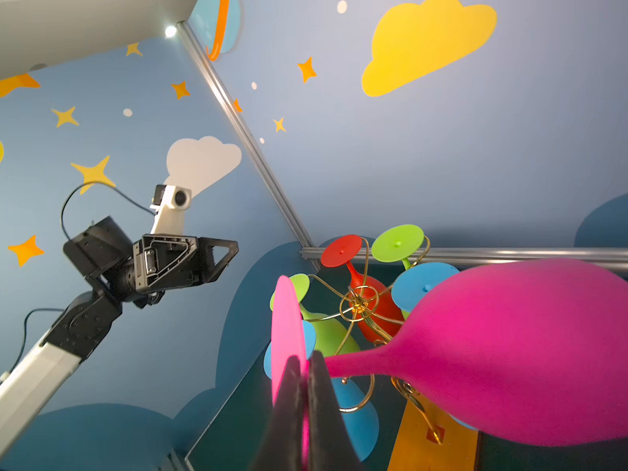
Q1. What's the camera depth reading for the surface at (191,316)? Answer in a sentence.
A1. The photo places the surface at (191,316) at a depth of 804 mm.

Q2. depth from camera for the surface at (24,368)
Answer in a sentence.
A2. The depth of the surface at (24,368) is 332 mm.

Q3. Which has the lower depth value, the surface at (192,155) or the surface at (411,399)? Answer in a sentence.
A3. Comparing how far the surface at (192,155) and the surface at (411,399) are from the camera, the nearer is the surface at (411,399).

Q4. Tell me whether the surface at (360,90) is closer to the camera than the surface at (212,417). (yes/no)
A4. yes

